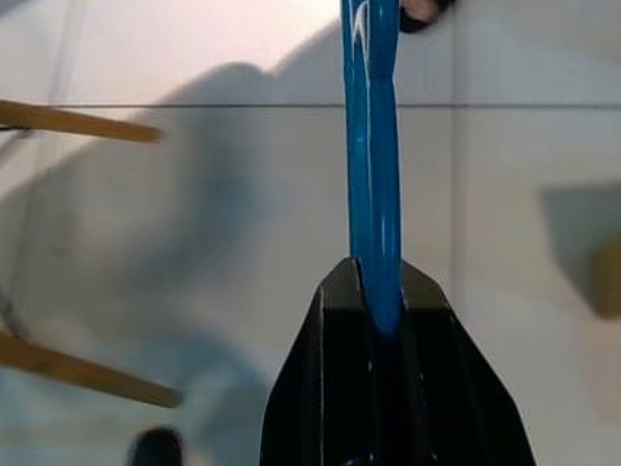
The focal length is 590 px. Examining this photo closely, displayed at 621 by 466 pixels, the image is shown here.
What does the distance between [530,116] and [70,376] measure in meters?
0.58

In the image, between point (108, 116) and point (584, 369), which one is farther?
point (108, 116)

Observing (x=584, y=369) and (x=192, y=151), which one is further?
(x=192, y=151)

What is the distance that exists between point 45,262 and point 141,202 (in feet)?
0.50

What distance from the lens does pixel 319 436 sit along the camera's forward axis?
2.63 inches

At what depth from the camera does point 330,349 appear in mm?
74

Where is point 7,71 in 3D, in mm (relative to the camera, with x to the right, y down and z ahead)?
(-444, -238, 856)

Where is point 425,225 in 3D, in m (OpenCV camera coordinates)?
(0.138, -0.010, 0.695)

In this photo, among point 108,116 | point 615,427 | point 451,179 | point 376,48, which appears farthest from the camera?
point 108,116

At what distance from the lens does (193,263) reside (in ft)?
2.53

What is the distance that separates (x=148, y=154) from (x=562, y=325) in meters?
0.56

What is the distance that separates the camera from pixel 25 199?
817mm

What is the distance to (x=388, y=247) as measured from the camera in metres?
0.08

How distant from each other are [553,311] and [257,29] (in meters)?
0.53

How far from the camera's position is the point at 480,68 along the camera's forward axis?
28.49 inches

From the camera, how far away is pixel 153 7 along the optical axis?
33.07 inches

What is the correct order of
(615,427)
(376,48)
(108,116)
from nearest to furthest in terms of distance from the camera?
(376,48), (615,427), (108,116)

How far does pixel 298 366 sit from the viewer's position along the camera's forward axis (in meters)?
0.08

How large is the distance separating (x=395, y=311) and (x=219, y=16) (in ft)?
2.69

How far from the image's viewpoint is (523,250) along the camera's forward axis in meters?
0.67

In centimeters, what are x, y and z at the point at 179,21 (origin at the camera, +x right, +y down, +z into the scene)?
(-18.8, -30.5, 82.8)

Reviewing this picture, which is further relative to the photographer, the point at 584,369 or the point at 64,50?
the point at 64,50

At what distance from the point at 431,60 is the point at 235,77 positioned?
26.4 centimetres
